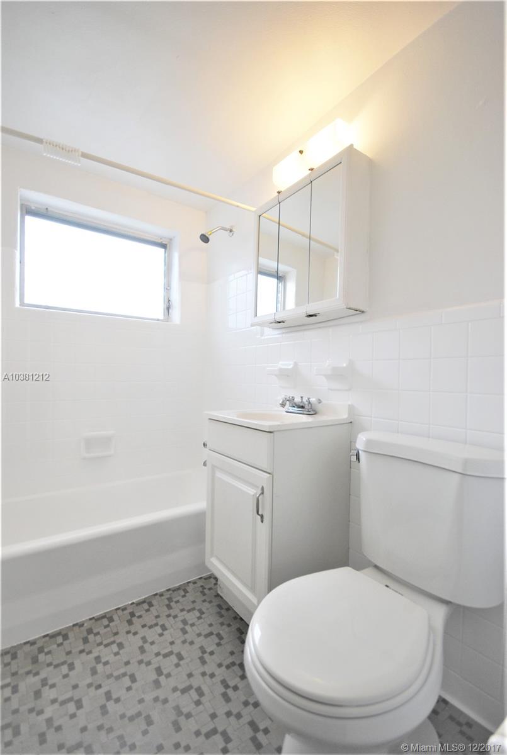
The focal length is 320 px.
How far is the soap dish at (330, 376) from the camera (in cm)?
134.0
